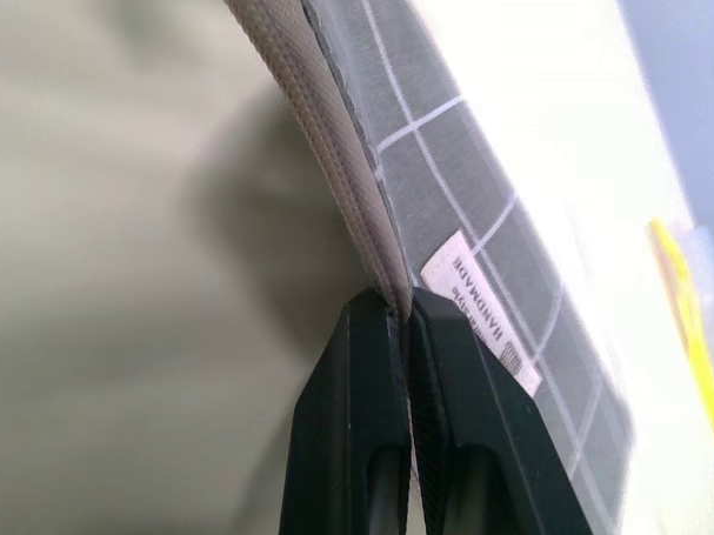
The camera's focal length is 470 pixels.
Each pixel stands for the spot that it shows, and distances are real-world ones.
**Question:** Next, the distance between the spot at pixel (482, 234) and the spot at pixel (118, 28). Tell me briefly.
**Answer:** 0.11 meters or so.

**Question:** How long would a straight line from the spot at pixel (406, 125) to the spot at pixel (214, 311) be? Tell me briefly.
**Answer:** I get 0.07 meters.

**Question:** the spot at pixel (214, 311) vs the spot at pixel (406, 125), which is further away
Tell me briefly.
**Answer:** The spot at pixel (406, 125) is further away.

**Question:** Say whether the spot at pixel (432, 370) is located less than 0.04 meters from the camera that shot this. (yes/no)
**Answer:** No.

**Question:** Based on this photo, what's the distance between the spot at pixel (432, 370) and the spot at pixel (508, 281)? Tell me briefly.
**Answer:** About 0.08 meters.

**Question:** Which has the lower depth value, the spot at pixel (118, 28) or the spot at pixel (508, 281)? Tell me briefly.
**Answer:** It looks like the spot at pixel (118, 28) is nearer.

**Question:** Find the distance between the spot at pixel (212, 102) and the camera. Tell me briefly.
**Answer:** Roughly 0.12 meters.

